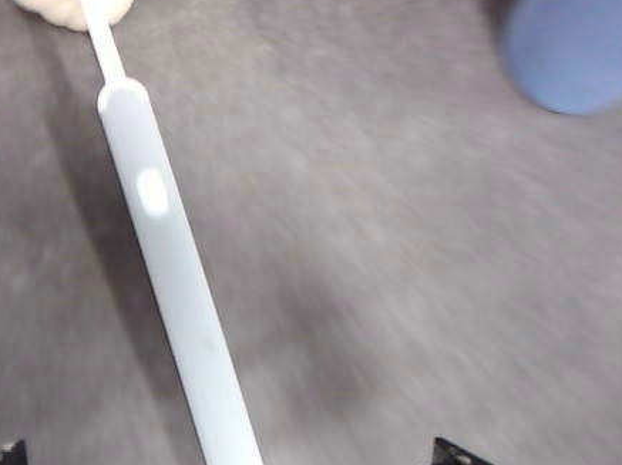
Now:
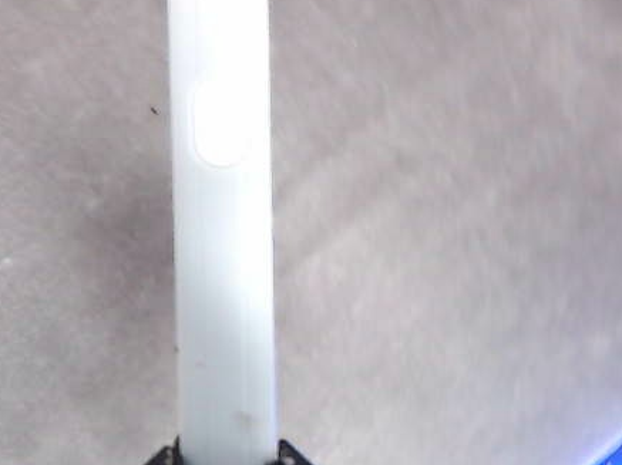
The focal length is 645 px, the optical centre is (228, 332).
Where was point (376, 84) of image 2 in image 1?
[411, 257]
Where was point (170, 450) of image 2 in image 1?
on the gripper
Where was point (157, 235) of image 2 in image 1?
[98, 349]
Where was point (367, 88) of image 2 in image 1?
[400, 259]
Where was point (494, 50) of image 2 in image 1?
[546, 266]
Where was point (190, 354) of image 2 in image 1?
moved
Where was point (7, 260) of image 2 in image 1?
out of view
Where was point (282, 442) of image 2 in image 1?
on the gripper
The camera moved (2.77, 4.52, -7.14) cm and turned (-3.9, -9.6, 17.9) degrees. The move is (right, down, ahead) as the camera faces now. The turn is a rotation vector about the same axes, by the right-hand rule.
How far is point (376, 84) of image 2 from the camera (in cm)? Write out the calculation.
Match in image 1: (411, 257)
Lens distortion: small
Without the rotation = (411, 257) rotated by (3.9, 9.6, -17.9) degrees = (494, 132)
Shift in x = 494 − 376 = 118 px
Pixels from centre = 494 − 228 = 266 px
Depth = (focal length × move right − pixels from centre × move ahead) ÷ shift = (645 × 2.77 − 266 × (-7.14)) ÷ 118 = (1786.65 − (-1899.24)) ÷ 118 = 3685.89 ÷ 118 = 31.2 cm
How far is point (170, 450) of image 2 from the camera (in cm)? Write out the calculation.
Match in image 1: it moves with the camera, so can't triangulate
Depth ≈ 12.4 cm
